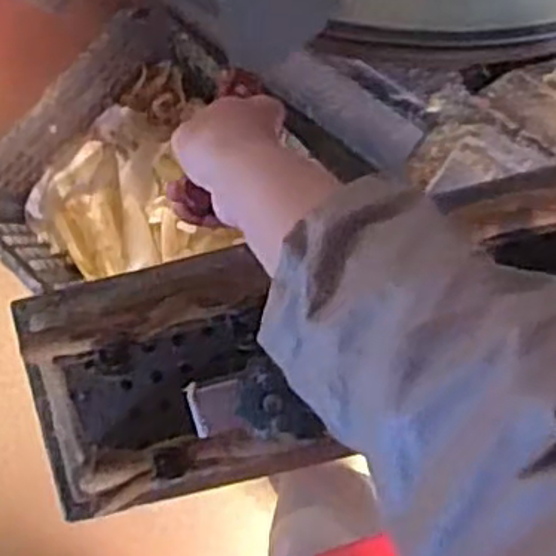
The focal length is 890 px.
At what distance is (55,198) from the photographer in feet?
3.848

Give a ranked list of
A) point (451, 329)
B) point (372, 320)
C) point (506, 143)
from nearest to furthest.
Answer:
point (451, 329) → point (372, 320) → point (506, 143)

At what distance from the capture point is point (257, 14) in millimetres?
581

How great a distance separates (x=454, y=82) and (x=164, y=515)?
0.859 m

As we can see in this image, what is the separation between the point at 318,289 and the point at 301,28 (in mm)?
277

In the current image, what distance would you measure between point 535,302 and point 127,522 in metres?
1.171

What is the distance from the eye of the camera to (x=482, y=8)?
1.952ft

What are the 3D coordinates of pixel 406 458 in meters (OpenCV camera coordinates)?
(0.046, 0.065, 0.326)

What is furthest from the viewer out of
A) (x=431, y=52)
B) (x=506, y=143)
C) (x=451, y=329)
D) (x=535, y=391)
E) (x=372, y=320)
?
(x=506, y=143)

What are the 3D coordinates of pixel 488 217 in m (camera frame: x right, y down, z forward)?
(0.120, -0.034, 0.525)

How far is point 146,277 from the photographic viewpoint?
589mm

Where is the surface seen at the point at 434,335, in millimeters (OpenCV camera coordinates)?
(54, 20, 319)

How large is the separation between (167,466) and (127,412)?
0.164 feet

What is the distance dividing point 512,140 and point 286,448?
0.375 m

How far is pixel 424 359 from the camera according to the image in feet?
1.048

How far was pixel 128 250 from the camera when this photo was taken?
1.129m

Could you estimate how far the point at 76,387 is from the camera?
1.809 feet

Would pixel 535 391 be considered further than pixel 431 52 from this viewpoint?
No

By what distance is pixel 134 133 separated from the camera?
1112 millimetres

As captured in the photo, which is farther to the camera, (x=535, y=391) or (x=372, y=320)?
(x=372, y=320)

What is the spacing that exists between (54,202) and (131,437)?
2.233 feet

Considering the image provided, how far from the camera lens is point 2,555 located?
137.0 cm

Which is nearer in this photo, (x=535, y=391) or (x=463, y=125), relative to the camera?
(x=535, y=391)
